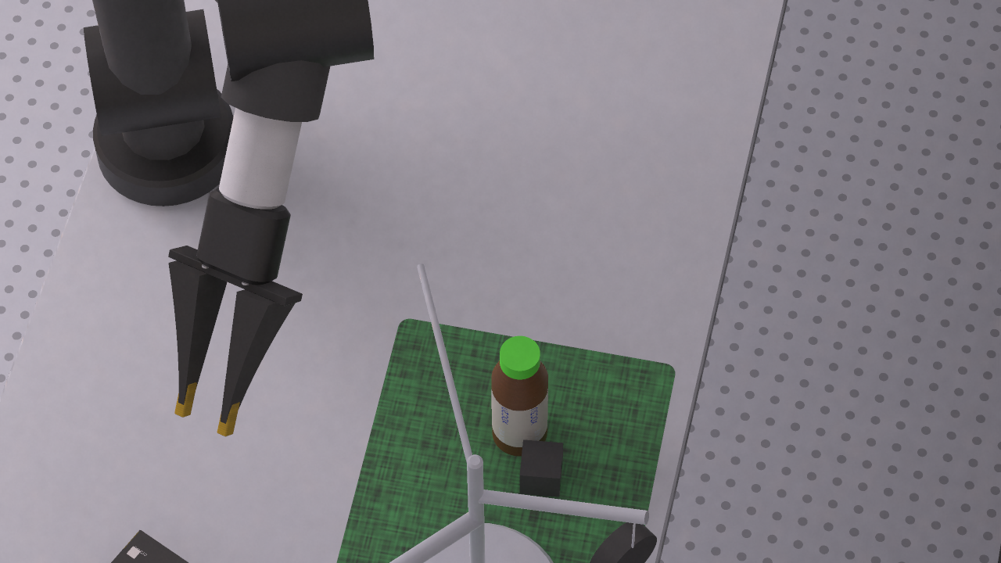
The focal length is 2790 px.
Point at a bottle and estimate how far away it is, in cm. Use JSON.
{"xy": [519, 396], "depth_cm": 207.9}
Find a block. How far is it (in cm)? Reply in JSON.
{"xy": [541, 468], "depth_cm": 211.6}
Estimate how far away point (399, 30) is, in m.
2.370
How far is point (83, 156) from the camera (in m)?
3.033
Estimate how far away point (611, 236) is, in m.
2.261
